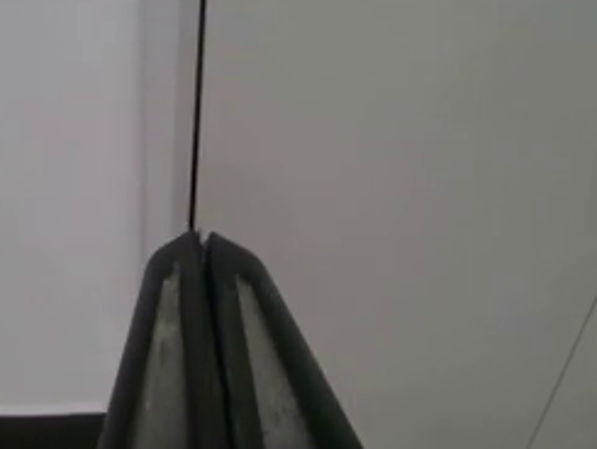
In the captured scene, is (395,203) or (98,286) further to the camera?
(98,286)

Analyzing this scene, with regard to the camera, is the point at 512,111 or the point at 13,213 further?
the point at 13,213

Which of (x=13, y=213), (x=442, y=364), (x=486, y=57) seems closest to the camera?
(x=486, y=57)

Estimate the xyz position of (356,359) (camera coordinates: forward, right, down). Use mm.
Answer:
(437, 30, 73)

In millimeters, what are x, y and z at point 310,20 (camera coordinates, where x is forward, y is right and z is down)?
(327, 3, -80)

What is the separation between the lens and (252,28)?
0.321 m

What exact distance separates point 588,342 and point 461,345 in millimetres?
69

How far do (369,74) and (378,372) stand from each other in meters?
0.174

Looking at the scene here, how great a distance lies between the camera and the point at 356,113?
355 mm

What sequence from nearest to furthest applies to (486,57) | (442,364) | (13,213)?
(486,57) < (442,364) < (13,213)

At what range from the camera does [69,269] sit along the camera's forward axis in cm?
62.5

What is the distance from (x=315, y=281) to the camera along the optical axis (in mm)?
399

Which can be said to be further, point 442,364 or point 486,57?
point 442,364

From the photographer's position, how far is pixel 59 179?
1.912 ft

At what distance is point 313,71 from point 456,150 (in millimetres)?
81

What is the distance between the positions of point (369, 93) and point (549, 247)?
13.4 centimetres

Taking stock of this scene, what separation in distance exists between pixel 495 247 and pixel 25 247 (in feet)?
1.195

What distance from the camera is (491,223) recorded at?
1.330 feet

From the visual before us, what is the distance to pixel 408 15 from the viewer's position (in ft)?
1.109

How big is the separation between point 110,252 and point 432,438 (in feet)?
0.940

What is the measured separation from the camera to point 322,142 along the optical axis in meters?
0.357

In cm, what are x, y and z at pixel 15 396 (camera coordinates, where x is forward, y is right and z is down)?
(68.0, -25.6, 15.5)

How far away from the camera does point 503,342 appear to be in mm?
451
